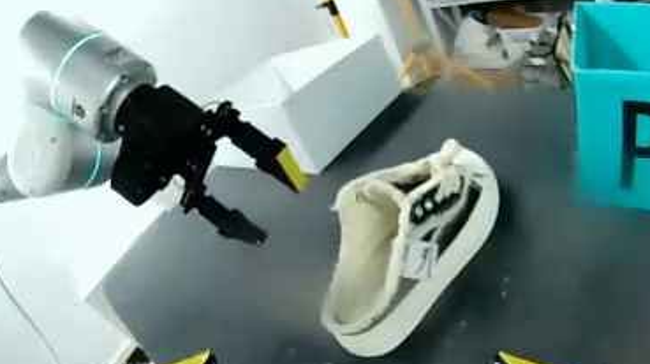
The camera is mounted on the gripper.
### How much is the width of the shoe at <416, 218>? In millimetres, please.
137 mm

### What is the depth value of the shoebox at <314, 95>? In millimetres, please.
575 mm

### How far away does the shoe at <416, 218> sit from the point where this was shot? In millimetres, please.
323 mm

